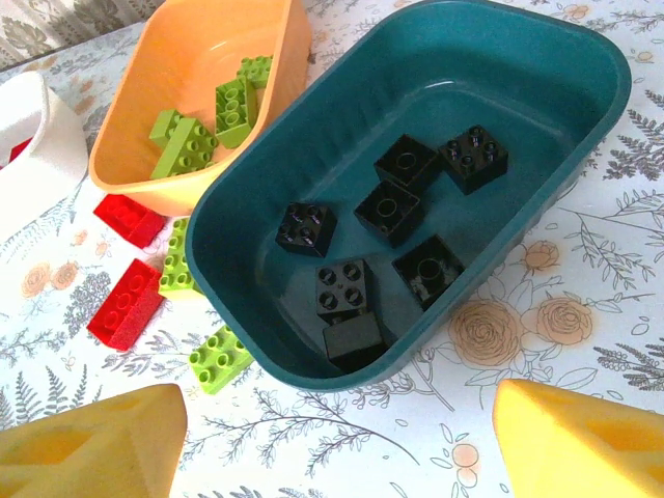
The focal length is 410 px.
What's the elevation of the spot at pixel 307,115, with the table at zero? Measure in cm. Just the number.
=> 5.6
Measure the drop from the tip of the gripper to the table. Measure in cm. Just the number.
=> 14.6
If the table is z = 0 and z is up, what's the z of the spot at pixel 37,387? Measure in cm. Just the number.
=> 0.0
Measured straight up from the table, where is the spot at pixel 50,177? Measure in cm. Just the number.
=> 3.2
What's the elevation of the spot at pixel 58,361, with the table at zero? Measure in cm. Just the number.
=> 0.0
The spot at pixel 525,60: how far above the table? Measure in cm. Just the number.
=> 3.8
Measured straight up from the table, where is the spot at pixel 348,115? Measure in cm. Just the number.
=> 3.2
